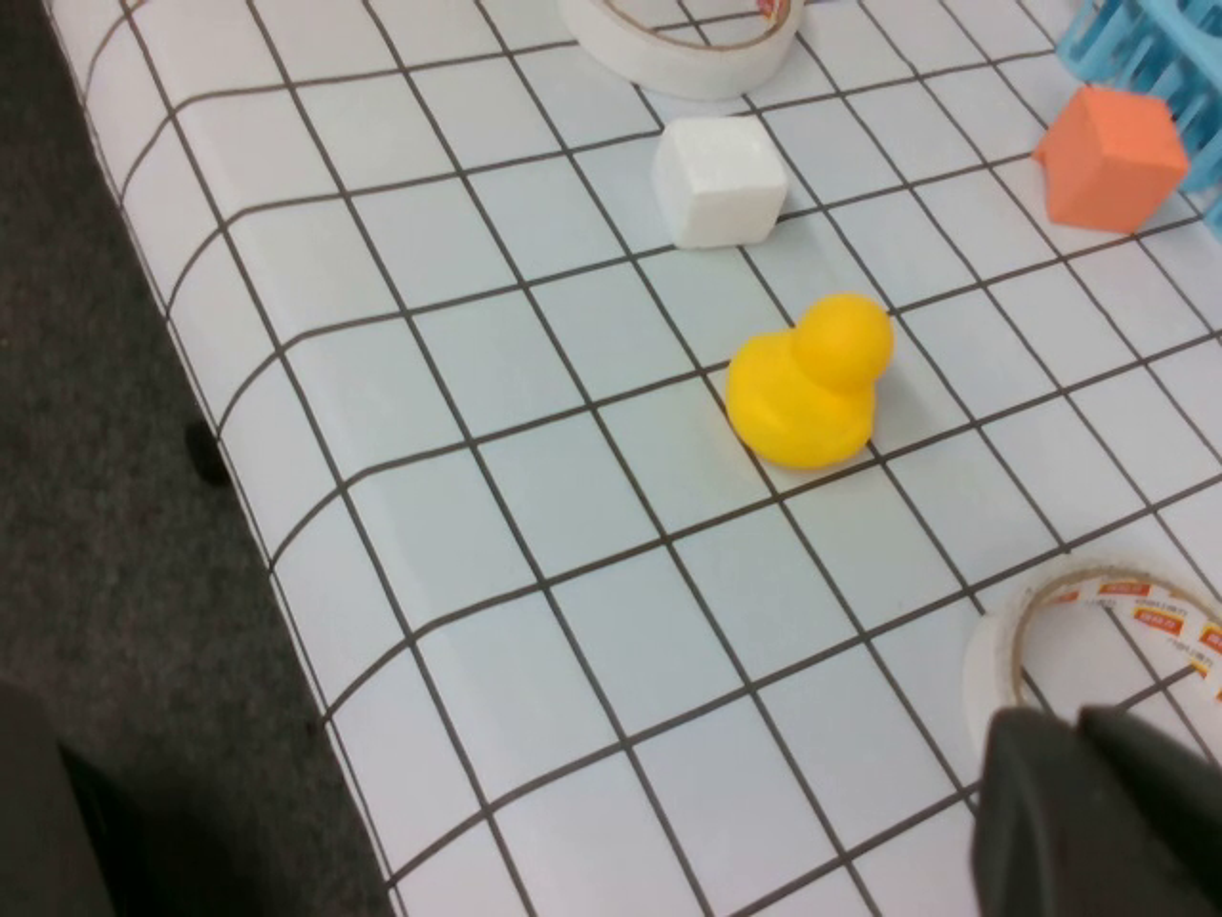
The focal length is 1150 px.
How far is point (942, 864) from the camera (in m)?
0.315
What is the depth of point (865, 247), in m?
0.435
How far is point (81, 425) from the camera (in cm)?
102.8
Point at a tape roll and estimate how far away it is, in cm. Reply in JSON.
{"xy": [1098, 619], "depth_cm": 35.4}
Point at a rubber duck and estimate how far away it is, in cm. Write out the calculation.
Position in the image: (812, 390)
Edges: (783, 467), (825, 298)
Span in pixels = √((825 − 783)² + (467 − 298)²) = 174 px
Real span ≈ 5.4 cm
Distance from the camera = focal length × real span / span in pixels = 1150 × 5.4 / 174 = 35.7 cm
